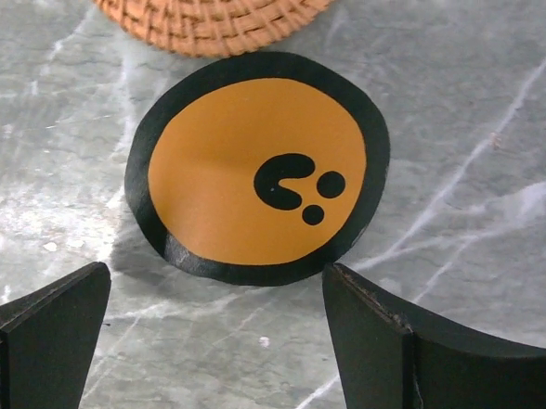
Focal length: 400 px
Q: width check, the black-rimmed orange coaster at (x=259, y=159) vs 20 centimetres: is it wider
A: No
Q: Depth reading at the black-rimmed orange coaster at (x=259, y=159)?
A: 13.9 centimetres from the camera.
